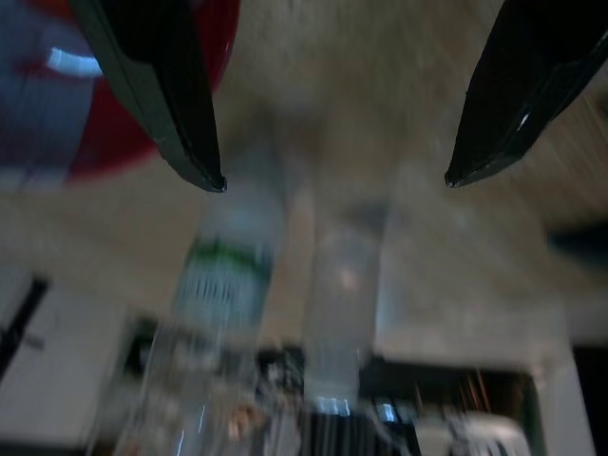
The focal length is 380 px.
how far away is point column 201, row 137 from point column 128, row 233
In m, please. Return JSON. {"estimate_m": 0.288}
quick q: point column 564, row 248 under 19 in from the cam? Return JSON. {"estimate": true}
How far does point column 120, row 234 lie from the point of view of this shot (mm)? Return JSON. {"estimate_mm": 344}
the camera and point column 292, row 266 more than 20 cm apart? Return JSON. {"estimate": true}
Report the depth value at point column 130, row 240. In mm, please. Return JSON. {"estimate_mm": 352}
